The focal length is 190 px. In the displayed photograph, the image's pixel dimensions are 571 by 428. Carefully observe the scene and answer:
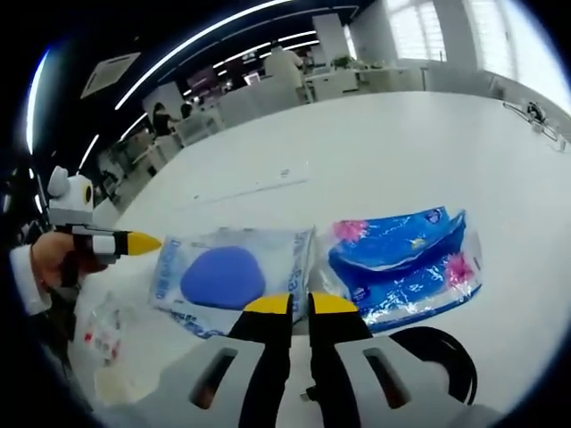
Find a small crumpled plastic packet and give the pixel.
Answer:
(98, 339)

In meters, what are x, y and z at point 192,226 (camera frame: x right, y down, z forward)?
(-0.177, 0.030, 0.287)

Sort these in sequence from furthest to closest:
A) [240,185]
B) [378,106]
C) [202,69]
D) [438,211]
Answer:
[202,69] > [378,106] > [240,185] > [438,211]

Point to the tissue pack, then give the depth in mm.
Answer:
[401,263], 124 mm

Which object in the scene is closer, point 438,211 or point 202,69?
point 438,211

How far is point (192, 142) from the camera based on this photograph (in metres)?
2.541

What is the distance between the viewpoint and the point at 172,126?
2.658 meters

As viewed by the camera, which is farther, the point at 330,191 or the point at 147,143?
the point at 147,143

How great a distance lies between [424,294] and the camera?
11.2 centimetres

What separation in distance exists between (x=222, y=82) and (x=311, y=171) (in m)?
3.381

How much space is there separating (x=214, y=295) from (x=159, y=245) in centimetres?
11.0

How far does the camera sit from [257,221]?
247 mm

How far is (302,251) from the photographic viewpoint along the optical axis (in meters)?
0.179

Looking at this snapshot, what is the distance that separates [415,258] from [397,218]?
62 mm

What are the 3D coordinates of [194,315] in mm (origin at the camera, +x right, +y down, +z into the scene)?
(-105, 111, 153)

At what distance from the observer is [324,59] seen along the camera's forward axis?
4066 mm

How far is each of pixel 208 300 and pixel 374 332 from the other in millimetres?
157

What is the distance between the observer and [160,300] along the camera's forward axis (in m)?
0.170

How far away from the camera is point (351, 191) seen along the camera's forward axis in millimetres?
239

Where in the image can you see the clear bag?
(223, 272)

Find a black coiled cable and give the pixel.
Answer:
(437, 357)
